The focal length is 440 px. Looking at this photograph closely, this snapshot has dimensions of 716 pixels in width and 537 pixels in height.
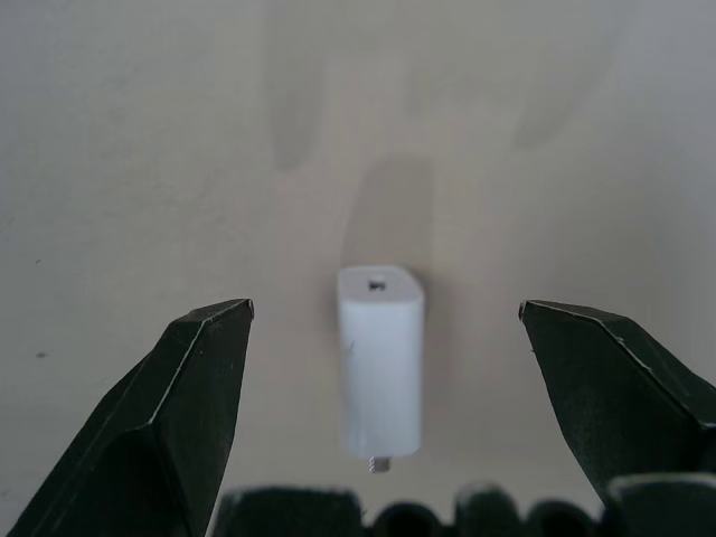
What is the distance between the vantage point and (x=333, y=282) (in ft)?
0.52

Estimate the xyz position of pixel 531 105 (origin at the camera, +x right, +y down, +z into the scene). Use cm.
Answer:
(6.1, -5.5, 14.9)

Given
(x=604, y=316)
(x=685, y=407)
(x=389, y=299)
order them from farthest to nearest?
(x=389, y=299) > (x=604, y=316) > (x=685, y=407)

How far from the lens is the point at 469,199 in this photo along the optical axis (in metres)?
0.15

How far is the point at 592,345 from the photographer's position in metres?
0.08

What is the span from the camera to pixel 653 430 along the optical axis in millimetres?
64

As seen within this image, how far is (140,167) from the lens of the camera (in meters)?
0.14

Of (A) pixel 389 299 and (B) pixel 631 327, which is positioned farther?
(A) pixel 389 299

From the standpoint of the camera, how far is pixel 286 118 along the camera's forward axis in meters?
0.14

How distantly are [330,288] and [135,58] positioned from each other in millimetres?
95

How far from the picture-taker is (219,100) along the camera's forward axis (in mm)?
139

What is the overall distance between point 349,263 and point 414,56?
0.234 feet

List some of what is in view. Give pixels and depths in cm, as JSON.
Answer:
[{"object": "table", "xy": [134, 168], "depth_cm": 14.1}, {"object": "white charger", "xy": [380, 359], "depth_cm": 13.2}]

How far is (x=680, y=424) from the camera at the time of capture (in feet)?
0.20

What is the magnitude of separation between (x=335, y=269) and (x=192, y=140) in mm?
63

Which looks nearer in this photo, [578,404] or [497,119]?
[578,404]

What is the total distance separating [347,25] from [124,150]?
8.1 centimetres

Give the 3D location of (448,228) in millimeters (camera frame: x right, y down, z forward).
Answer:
(34, -14, 157)
